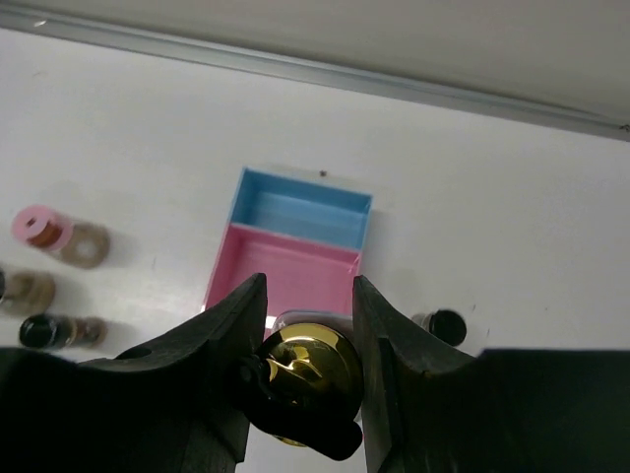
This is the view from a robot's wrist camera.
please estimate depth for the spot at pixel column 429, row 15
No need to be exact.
50 cm.
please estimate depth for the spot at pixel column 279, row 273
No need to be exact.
52 cm.
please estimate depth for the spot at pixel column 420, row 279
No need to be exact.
53 cm.
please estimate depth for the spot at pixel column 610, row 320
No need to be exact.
52 cm.
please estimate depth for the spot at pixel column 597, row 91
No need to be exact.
57 cm.
